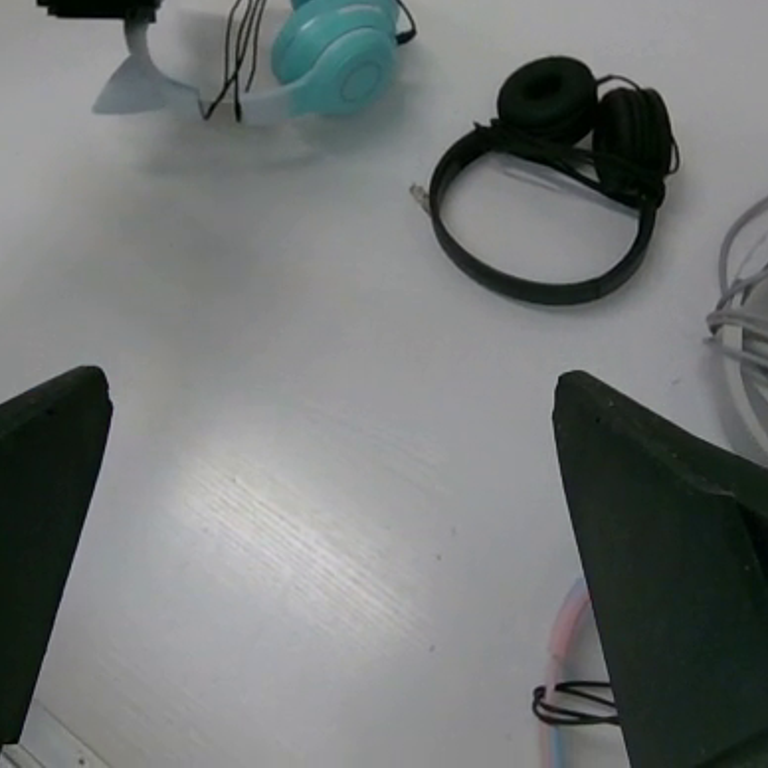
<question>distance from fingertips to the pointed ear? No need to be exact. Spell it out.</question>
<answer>forty-four centimetres</answer>
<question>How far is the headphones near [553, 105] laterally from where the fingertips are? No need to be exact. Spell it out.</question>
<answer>right by thirteen centimetres</answer>
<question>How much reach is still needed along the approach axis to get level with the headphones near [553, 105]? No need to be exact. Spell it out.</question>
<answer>thirty-four centimetres</answer>
